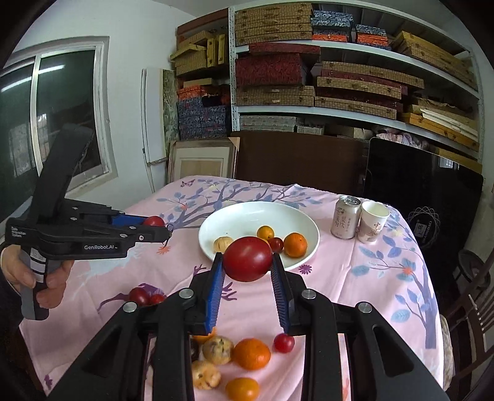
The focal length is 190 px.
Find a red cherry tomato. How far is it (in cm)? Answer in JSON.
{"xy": [247, 259], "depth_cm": 10.9}
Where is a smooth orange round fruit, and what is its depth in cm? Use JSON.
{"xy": [251, 353], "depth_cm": 17.6}
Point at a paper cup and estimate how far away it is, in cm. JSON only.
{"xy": [374, 215], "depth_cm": 33.4}
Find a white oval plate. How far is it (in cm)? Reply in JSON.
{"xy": [237, 220], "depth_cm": 48.1}
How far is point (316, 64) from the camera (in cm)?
101.4
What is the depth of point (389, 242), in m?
0.359
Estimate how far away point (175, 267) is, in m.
0.346
